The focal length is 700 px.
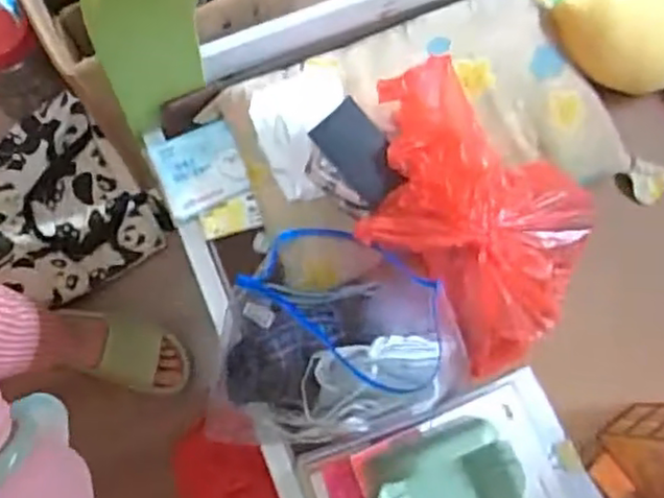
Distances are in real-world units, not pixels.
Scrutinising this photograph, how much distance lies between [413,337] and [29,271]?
0.71m

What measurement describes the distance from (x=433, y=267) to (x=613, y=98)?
383 millimetres

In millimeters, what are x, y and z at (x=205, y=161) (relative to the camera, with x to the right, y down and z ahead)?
(-153, -106, 830)

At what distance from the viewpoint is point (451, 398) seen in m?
0.82

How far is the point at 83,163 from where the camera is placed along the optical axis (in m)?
1.22

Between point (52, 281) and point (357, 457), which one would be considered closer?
point (357, 457)

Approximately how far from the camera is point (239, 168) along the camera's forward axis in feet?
2.78

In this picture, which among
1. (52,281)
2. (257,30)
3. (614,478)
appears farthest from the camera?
(52,281)

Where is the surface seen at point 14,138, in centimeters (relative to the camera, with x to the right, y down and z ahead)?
(-56.4, -19.6, 119.3)

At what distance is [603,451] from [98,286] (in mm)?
806

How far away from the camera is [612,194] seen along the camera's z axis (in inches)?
36.39

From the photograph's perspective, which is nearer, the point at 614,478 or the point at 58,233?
the point at 614,478

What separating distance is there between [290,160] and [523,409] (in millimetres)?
384

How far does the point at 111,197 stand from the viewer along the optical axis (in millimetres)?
1230

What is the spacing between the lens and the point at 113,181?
1.24 m

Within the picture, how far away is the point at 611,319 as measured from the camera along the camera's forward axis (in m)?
0.91

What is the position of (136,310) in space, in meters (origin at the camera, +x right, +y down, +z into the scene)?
(-0.335, 0.104, 1.186)

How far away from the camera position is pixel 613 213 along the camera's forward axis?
0.92 metres

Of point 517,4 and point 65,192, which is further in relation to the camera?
point 65,192

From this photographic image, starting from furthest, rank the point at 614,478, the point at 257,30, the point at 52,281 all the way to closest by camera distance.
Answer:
the point at 52,281 > the point at 614,478 > the point at 257,30

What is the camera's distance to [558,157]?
89.3 centimetres

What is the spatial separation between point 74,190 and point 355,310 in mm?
658

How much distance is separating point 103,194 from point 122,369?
308mm
